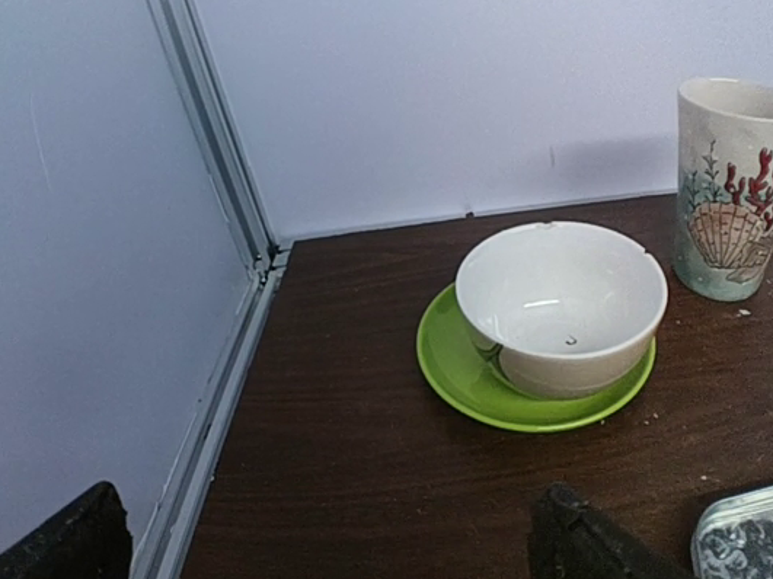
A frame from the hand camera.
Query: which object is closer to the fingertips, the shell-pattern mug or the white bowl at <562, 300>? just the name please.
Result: the white bowl
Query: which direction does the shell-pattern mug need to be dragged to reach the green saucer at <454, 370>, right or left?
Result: left
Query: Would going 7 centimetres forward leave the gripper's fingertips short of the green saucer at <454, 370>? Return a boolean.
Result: true
